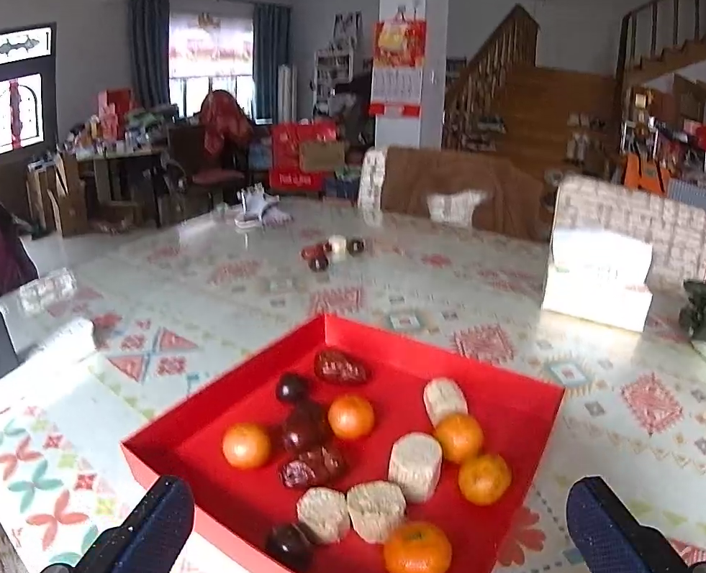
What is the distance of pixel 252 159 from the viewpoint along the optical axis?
3.846m

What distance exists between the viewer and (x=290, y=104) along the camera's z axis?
6869 millimetres

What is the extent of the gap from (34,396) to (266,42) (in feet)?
24.366

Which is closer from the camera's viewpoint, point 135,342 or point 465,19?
point 135,342

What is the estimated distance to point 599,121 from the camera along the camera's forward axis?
3.380m

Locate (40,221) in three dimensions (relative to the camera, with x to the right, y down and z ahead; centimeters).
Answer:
(-327.1, -81.0, 378.3)

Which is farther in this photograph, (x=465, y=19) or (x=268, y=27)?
(x=268, y=27)

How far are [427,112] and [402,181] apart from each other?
182.8 centimetres

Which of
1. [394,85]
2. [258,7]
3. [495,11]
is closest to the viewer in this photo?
[394,85]

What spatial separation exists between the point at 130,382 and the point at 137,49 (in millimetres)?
5843

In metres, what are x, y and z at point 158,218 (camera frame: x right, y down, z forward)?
(-1.736, -0.653, 3.682)

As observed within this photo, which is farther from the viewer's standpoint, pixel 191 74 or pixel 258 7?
pixel 258 7

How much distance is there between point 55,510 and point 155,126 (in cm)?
389.9

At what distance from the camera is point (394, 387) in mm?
366

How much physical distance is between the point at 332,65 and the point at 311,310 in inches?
278.90

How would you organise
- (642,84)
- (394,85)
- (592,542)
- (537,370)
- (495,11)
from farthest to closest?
(495,11)
(642,84)
(394,85)
(537,370)
(592,542)

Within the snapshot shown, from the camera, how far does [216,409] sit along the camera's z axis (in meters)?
0.324

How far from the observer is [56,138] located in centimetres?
406.9

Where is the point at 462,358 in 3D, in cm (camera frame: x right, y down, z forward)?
(9.0, 5.8, 35.3)

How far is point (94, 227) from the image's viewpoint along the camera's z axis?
382.3 centimetres

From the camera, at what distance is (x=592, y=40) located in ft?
13.060

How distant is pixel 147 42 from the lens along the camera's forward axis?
4.645m

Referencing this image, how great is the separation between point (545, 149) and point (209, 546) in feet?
12.898
